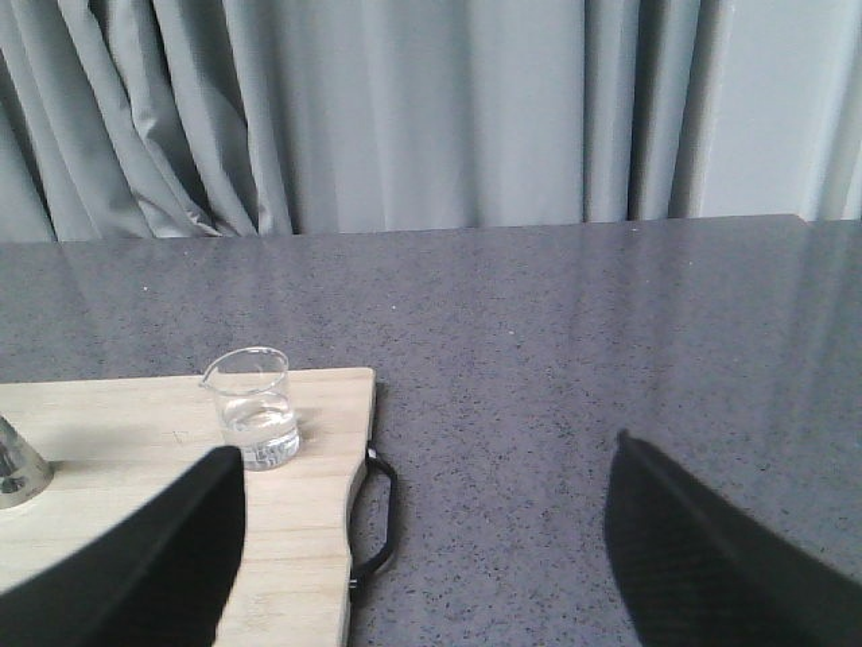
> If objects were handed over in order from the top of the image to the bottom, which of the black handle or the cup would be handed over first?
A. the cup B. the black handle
A
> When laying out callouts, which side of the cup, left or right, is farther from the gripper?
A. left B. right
A
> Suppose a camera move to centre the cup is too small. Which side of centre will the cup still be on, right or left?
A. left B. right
A
